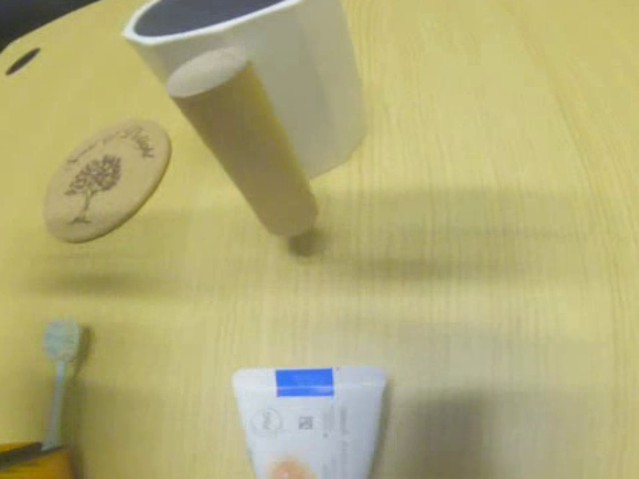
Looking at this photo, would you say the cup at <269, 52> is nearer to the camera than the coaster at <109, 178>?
yes
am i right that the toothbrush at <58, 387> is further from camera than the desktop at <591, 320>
yes
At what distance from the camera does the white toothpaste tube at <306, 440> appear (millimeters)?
123 millimeters
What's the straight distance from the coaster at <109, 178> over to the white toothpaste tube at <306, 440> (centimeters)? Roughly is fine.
19 centimeters
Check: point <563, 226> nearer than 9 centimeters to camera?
no
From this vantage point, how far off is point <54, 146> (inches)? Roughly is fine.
10 inches
